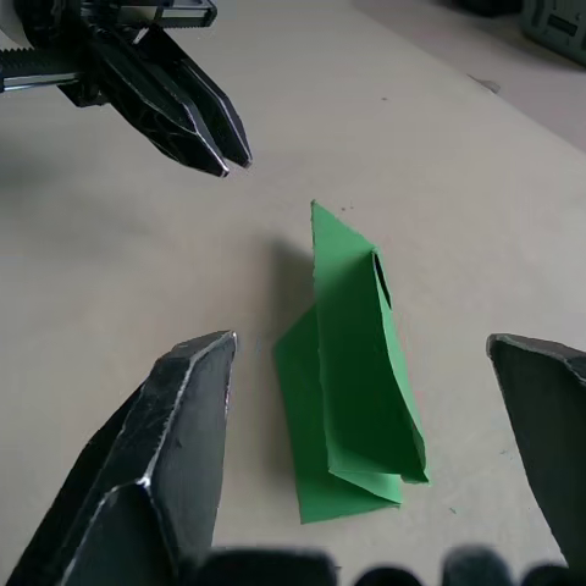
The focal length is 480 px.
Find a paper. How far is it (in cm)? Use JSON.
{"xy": [352, 414], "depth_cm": 16.9}
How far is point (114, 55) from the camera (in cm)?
19.4
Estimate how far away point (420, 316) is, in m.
0.221
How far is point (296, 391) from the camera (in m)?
0.191
